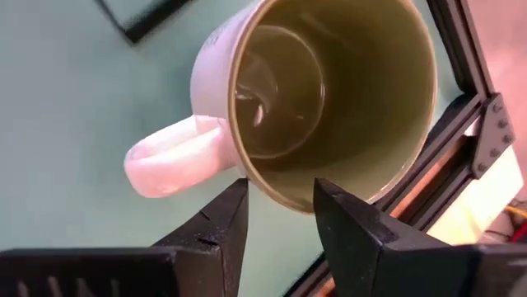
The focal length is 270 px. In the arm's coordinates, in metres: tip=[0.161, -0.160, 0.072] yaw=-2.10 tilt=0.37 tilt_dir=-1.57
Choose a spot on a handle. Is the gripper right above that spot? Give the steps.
Handle: pixel (179, 156)
Where the gripper would land: (289, 194)
Offset right in the image ~ -0.042 m
Offset up in the image ~ 0.017 m
Image right, in the arm's axes = (cos(yaw), sin(yaw)) = (cos(-2.10), sin(-2.10)) = (-0.505, -0.863)
Image up, in the arm's axes = (-sin(yaw), cos(yaw)) = (0.863, -0.505)
Move = offset right * image right + offset up * image up = -0.042 * (-0.505, -0.863) + 0.017 * (0.863, -0.505) = (0.036, 0.028) m
New position = tip + move = (0.161, -0.160) + (0.036, 0.028) = (0.197, -0.132) m
Distance to move = sqrt(0.036**2 + 0.028**2) = 0.046 m
Lined up (within 0.02 m)? 0.046 >= 0.02, so no
